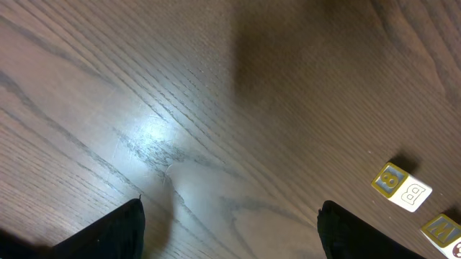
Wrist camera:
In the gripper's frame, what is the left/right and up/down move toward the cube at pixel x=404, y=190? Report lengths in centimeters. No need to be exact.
16 centimeters right and 7 centimeters down
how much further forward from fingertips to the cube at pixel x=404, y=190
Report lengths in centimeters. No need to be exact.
9 centimeters
